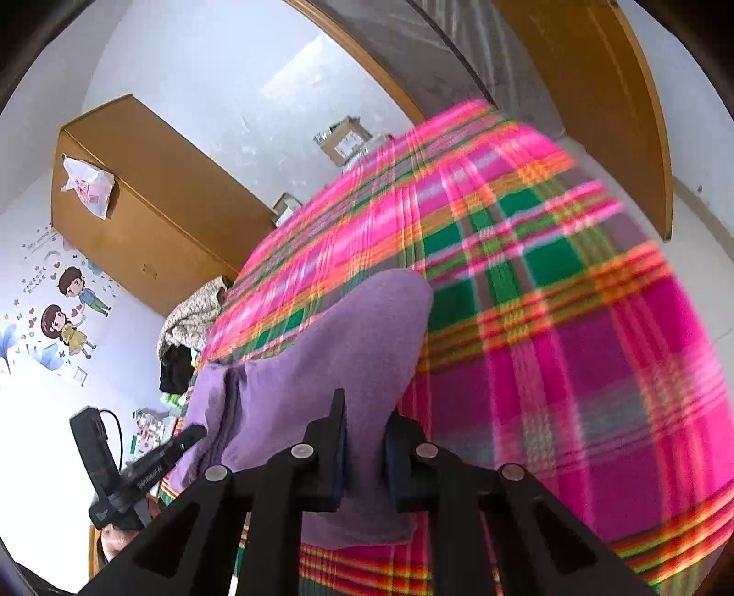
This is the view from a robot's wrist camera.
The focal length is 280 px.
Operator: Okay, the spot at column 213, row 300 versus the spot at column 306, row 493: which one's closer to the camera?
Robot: the spot at column 306, row 493
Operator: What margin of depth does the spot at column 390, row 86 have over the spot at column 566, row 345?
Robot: approx. 845 millimetres
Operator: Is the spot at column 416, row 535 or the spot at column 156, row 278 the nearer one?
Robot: the spot at column 416, row 535
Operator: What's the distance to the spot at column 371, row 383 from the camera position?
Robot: approx. 122 millimetres
